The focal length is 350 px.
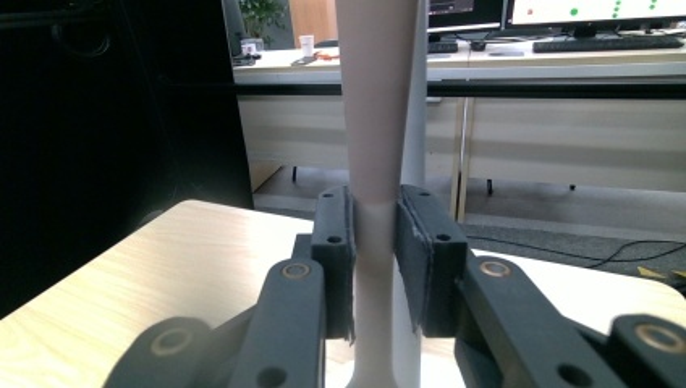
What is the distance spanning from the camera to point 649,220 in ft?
5.291

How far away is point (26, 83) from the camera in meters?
1.096

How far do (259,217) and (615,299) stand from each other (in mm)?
540

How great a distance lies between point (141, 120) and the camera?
1.449 m

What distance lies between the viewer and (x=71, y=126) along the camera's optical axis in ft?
3.999

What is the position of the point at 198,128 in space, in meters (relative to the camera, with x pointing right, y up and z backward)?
(-0.606, 0.274, -1.474)

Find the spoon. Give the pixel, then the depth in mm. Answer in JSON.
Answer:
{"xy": [376, 122], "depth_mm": 85}

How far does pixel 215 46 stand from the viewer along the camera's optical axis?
53.10 inches

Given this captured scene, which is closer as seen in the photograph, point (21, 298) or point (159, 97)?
point (21, 298)

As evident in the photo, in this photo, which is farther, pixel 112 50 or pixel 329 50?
pixel 329 50

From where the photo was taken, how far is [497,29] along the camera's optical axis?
1.633m

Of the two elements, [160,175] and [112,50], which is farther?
[160,175]

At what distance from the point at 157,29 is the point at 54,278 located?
98.4 cm

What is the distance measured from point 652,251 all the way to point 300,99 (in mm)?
1669

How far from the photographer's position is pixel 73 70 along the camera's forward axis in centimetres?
121.0

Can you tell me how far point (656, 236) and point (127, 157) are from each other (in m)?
2.259

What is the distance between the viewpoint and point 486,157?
5.072 ft

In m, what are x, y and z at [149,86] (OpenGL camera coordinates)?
(-0.746, 0.415, -1.353)
